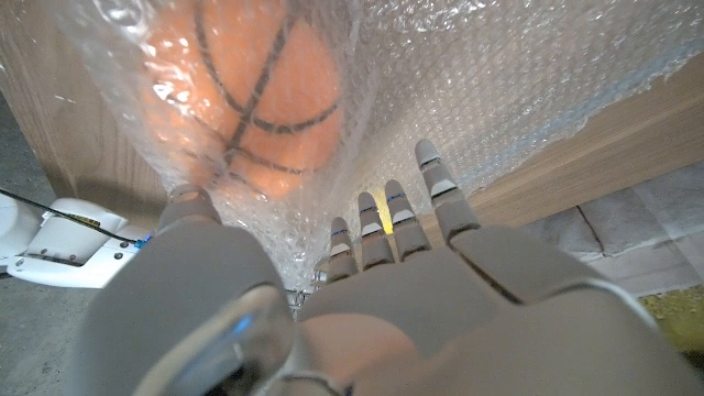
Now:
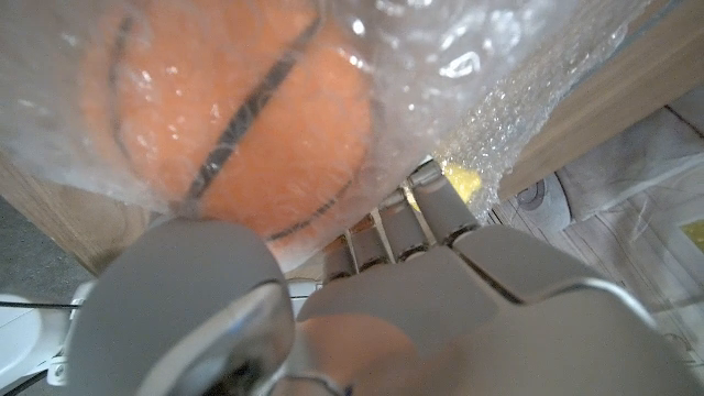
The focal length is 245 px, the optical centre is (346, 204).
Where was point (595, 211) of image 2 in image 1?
hidden
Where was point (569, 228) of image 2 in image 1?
hidden
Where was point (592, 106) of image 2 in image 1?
[526, 178]
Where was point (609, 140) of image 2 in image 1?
[552, 217]
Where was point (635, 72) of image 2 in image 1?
[559, 161]
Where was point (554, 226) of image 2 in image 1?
hidden
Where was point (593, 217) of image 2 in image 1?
hidden
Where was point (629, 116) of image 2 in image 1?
[565, 199]
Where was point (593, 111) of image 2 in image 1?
[529, 183]
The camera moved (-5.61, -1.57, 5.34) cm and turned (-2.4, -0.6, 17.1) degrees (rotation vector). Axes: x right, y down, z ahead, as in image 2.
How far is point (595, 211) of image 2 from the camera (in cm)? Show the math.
Same point in image 1: hidden, so can't triangulate
Estimated depth ≈ 43.4 cm
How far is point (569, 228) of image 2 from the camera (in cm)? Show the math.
Same point in image 1: hidden, so can't triangulate
Estimated depth ≈ 46.9 cm
